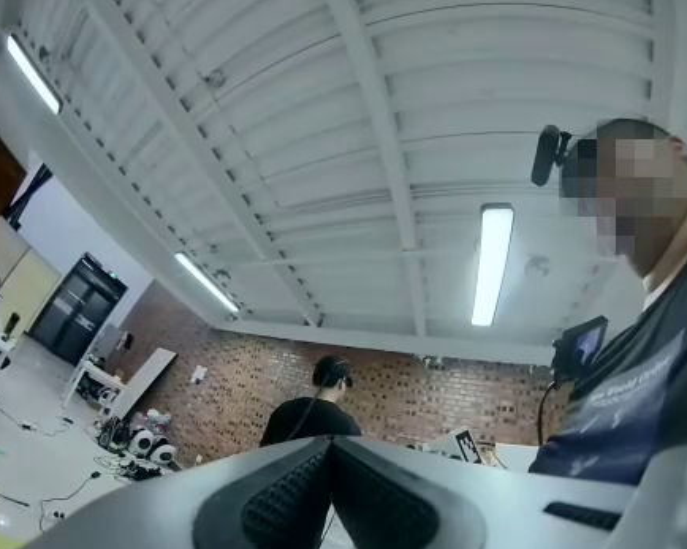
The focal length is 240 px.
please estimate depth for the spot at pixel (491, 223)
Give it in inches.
The camera is 48.2in from the spot at pixel (491, 223).
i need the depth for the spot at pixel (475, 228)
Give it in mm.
That's 1724mm.
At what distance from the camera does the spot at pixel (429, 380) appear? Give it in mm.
I'd estimate 2211mm.
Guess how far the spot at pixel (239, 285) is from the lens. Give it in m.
Around 3.351m.
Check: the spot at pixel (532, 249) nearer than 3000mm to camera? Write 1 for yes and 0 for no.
1
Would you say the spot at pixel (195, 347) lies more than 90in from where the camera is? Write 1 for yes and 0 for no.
1
